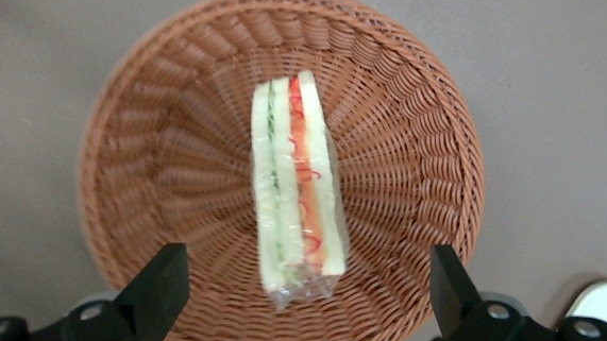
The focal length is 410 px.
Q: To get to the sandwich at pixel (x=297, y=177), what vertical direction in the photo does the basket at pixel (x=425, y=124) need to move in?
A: Down
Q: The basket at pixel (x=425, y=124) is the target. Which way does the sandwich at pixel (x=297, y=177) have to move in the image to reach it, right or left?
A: Right
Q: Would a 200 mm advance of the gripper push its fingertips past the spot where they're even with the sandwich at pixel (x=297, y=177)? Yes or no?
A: Yes
